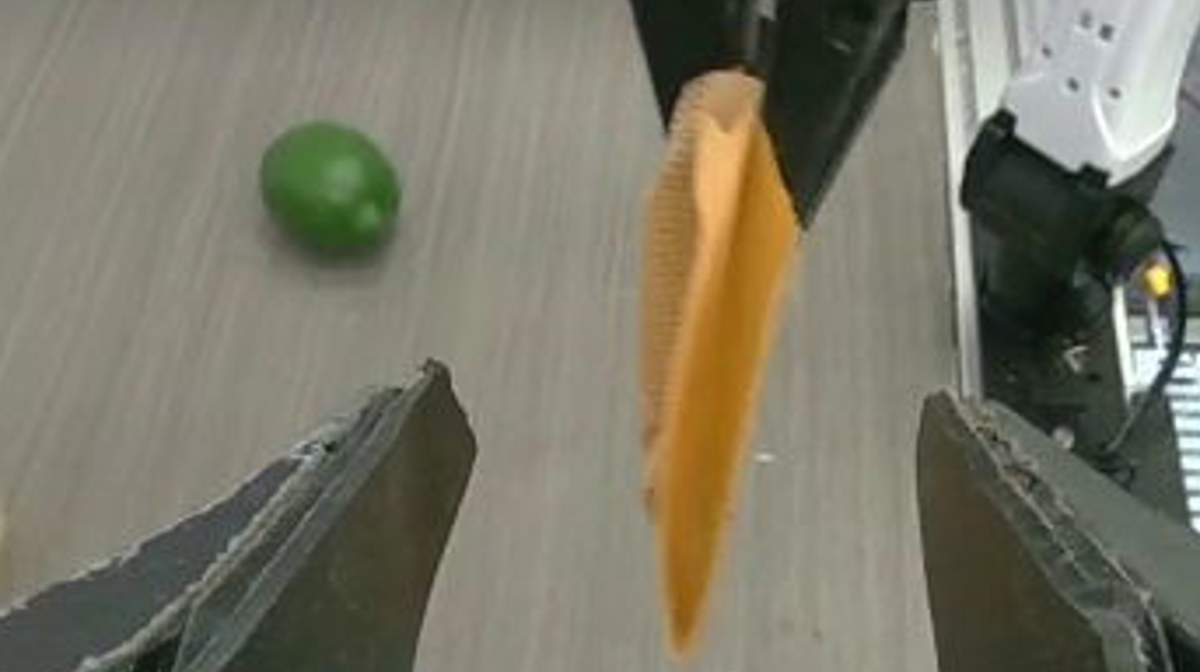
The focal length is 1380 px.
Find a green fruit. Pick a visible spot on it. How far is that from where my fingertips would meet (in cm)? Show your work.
Where the fingertips would meet: at (682, 420), depth ≈ 14.9 cm
Green fruit: at (327, 176), depth ≈ 72.1 cm
Forward = object depth - fingertip depth = 72.1 - 14.9 = 57.2 cm
Right of the fingertips ≈ -19.9 cm
Down from the fingertips ≈ -5.8 cm
Total distance = sqrt(forward^2 + right^2 + down^2) = sqrt(57.2^2 + (-19.9)^2 + (-5.8)^2) = 60.8 cm
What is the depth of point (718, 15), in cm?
21.7
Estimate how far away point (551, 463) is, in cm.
67.8
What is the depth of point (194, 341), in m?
0.725
